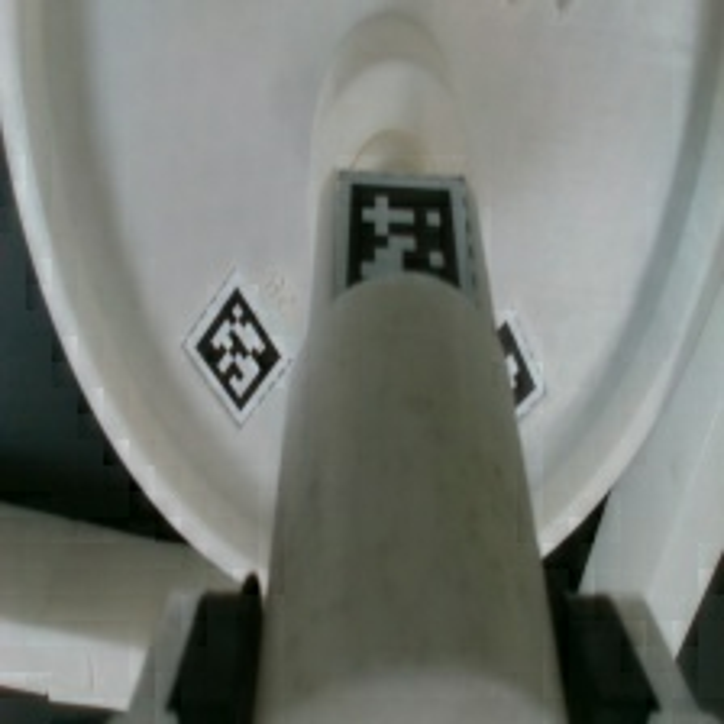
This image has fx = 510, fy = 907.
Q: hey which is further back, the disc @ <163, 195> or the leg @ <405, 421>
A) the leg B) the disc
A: B) the disc
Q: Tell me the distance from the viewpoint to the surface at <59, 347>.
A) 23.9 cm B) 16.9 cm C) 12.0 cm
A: B) 16.9 cm
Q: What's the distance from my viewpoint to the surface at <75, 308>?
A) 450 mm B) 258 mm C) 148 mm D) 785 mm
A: C) 148 mm
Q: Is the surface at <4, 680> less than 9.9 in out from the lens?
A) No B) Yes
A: B) Yes
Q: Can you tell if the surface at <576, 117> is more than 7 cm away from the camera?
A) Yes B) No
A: A) Yes
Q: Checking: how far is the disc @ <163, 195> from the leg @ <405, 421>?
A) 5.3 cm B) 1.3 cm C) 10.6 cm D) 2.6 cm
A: C) 10.6 cm
